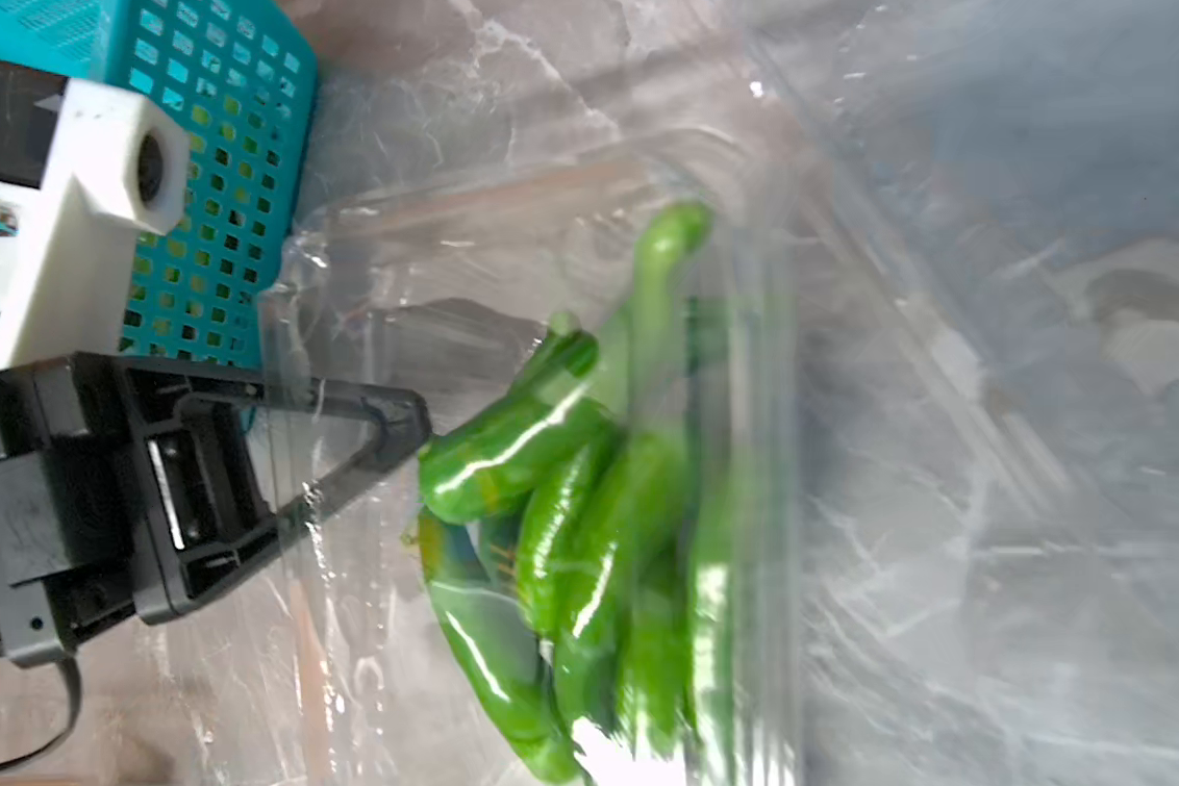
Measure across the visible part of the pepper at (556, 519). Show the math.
Real size: about 4.3 cm
Edges: (525, 621), (580, 446)
Apparent size = sqrt((580 - 525)^2 + (621 - 446)^2) = 183 px
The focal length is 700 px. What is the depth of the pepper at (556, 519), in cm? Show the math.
Depth = focal length * real size / apparent size = 700 * 4.3 / 183 = 16.4 cm
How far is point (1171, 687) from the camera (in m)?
0.145
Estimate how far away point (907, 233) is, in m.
0.183
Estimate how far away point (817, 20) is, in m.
0.203
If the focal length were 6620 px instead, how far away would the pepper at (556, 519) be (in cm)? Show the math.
Depth = focal length * real size / apparent size = 6620 * 4.3 / 183 = 155.6 cm
